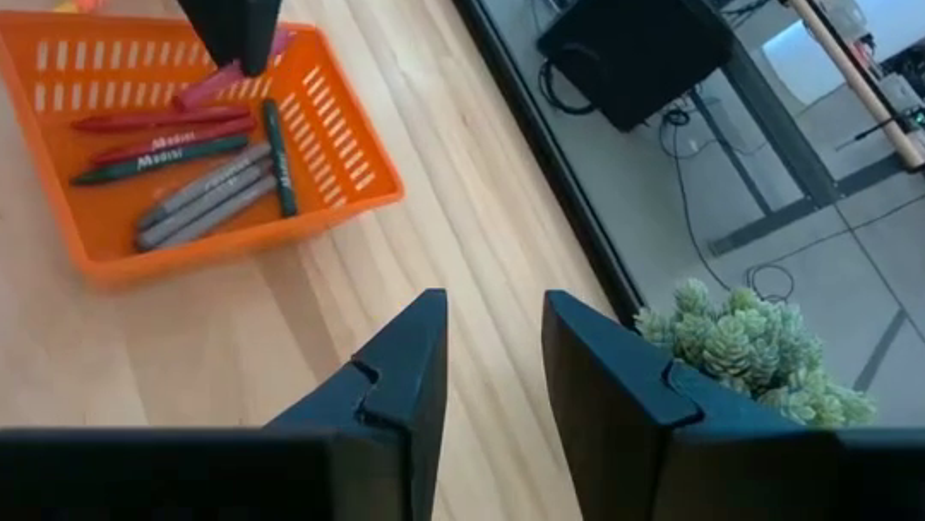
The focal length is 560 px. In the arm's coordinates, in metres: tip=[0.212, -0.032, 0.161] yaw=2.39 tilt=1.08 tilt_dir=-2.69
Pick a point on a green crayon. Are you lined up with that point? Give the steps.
Green crayon: pixel (112, 172)
Spot straight below the gripper: (229, 470)
Error right in the image ~ -0.083 m
Error up in the image ~ 0.118 m
Image right, in the arm's axes = (cos(yaw), sin(yaw)) = (cos(2.39), sin(2.39)) = (-0.731, 0.683)
Image up, in the arm's axes = (-sin(yaw), cos(yaw)) = (-0.683, -0.731)
Move = error right * image right + error up * image up = -0.083 * (-0.731, 0.683) + 0.118 * (-0.683, -0.731) = (-0.020, -0.143) m
Target = tip + move = (0.212, -0.032) + (-0.020, -0.143) = (0.192, -0.175) m
Length of the move = sqrt((-0.020)**2 + (-0.143)**2) = 0.144 m
Lined up (within 0.02 m)? 0.144 >= 0.02, so no
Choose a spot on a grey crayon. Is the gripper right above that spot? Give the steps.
Grey crayon: pixel (256, 153)
Spot straight below the gripper: (229, 470)
Error right in the image ~ -0.023 m (measured in the arm's xy plane; from this camera angle, the point appears right of the landing spot)
Error up in the image ~ 0.159 m
Image right, in the arm's axes = (cos(yaw), sin(yaw)) = (cos(2.39), sin(2.39)) = (-0.731, 0.683)
Image up, in the arm's axes = (-sin(yaw), cos(yaw)) = (-0.683, -0.731)
Move = error right * image right + error up * image up = -0.023 * (-0.731, 0.683) + 0.159 * (-0.683, -0.731) = (-0.092, -0.132) m
Target = tip + move = (0.212, -0.032) + (-0.092, -0.132) = (0.120, -0.164) m
Length of the move = sqrt((-0.092)**2 + (-0.132)**2) = 0.161 m
Lined up (within 0.02 m)? 0.161 >= 0.02, so no
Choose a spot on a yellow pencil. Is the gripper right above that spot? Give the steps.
Yellow pencil: pixel (84, 0)
Spot straight below the gripper: (229, 470)
Error right in the image ~ -0.127 m
Error up in the image ~ 0.212 m
Image right, in the arm's axes = (cos(yaw), sin(yaw)) = (cos(2.39), sin(2.39)) = (-0.731, 0.683)
Image up, in the arm's axes = (-sin(yaw), cos(yaw)) = (-0.683, -0.731)
Move = error right * image right + error up * image up = -0.127 * (-0.731, 0.683) + 0.212 * (-0.683, -0.731) = (-0.052, -0.242) m
Target = tip + move = (0.212, -0.032) + (-0.052, -0.242) = (0.160, -0.274) m
Length of the move = sqrt((-0.052)**2 + (-0.242)**2) = 0.248 m
Lined up (within 0.02 m)? 0.248 >= 0.02, so no
